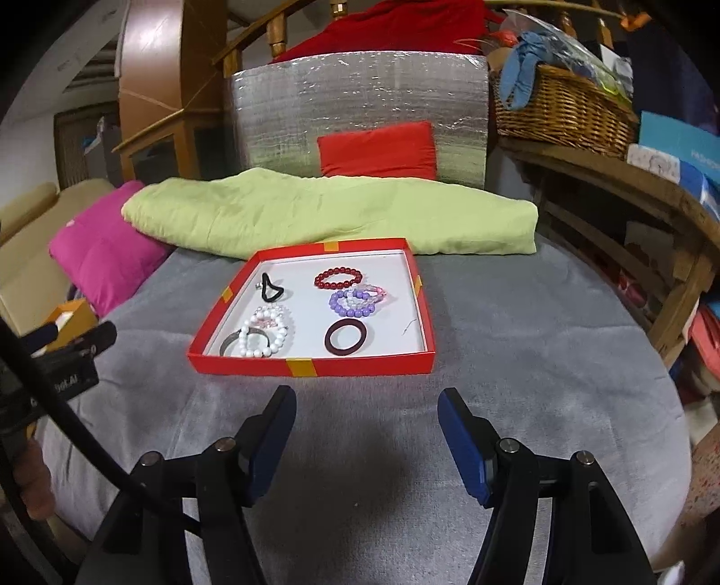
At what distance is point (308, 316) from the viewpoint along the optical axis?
13.22 inches

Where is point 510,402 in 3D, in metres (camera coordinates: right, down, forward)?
(0.137, 0.080, 0.225)

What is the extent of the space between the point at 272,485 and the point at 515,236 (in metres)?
0.515

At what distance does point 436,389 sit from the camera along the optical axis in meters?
0.246

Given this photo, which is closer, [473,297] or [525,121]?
[473,297]

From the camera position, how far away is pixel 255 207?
0.484 meters

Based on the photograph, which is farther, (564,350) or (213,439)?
(564,350)

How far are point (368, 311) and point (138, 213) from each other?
1.802 feet

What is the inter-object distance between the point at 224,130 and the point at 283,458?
1.184 m

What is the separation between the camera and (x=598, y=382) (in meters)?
0.224

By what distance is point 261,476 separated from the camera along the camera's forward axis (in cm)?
6.9

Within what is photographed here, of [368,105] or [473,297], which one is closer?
[473,297]

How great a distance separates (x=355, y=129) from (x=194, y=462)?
1055 mm

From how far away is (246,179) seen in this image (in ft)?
2.151

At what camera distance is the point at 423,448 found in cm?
19.9

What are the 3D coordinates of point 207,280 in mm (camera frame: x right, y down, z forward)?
(-289, -68, 445)

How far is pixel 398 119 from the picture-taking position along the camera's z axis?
0.798 m

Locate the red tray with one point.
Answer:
(360, 367)
